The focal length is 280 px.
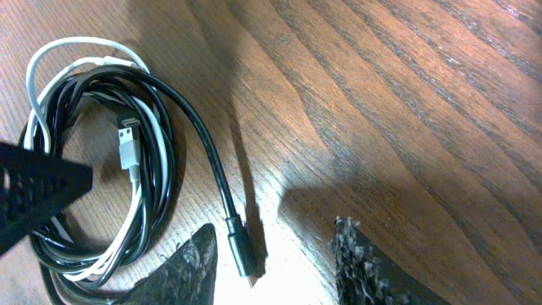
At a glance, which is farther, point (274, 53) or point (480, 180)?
point (274, 53)

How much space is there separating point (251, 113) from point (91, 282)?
129 millimetres

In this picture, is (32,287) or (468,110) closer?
(468,110)

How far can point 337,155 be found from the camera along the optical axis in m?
0.11

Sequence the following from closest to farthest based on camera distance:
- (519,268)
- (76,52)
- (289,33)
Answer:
(519,268), (289,33), (76,52)

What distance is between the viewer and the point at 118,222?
6.11 inches

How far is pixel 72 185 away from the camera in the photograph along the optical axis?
0.462 ft

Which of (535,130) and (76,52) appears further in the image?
(76,52)

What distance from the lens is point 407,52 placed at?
0.10 meters

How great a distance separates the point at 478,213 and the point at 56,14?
26.5 cm

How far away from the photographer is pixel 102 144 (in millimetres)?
164

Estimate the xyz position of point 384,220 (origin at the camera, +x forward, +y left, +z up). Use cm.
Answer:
(10.5, -4.4, -2.6)

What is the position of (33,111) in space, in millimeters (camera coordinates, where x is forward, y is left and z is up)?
(163, 141, 24)

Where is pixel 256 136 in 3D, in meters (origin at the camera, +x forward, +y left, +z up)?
(0.127, 0.006, 0.007)

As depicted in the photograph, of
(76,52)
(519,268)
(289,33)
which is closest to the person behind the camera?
(519,268)

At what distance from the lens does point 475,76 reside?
0.10 meters

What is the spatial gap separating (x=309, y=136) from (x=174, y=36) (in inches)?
3.68

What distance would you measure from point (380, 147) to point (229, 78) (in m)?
0.08

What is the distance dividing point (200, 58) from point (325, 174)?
0.09 meters

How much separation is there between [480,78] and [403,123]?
1.14 inches

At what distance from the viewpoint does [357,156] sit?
0.360 ft

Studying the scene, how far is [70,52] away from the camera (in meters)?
0.18

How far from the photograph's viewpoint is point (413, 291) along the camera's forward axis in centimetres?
5.5
